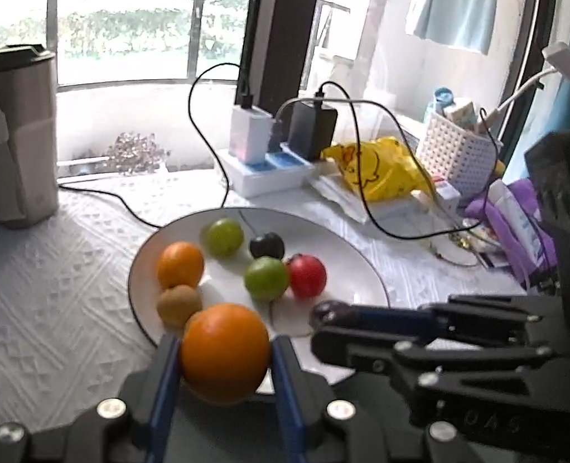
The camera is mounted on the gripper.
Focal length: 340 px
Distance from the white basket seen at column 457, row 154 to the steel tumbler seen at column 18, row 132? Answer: Approx. 49.4 centimeters
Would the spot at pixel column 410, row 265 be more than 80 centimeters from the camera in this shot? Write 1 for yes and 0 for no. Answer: 0
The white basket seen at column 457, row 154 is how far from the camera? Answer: Approx. 42.0 centimeters
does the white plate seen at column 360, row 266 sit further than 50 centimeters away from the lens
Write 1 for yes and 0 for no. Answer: 0
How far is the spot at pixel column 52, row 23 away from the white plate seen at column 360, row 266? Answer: Approx. 177.5 centimeters
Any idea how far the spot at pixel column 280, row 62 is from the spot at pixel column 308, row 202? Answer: Approx. 20.1 centimeters
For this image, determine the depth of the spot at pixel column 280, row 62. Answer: Approx. 42.3 centimeters
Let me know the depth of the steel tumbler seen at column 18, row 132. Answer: Approx. 19.5 centimeters
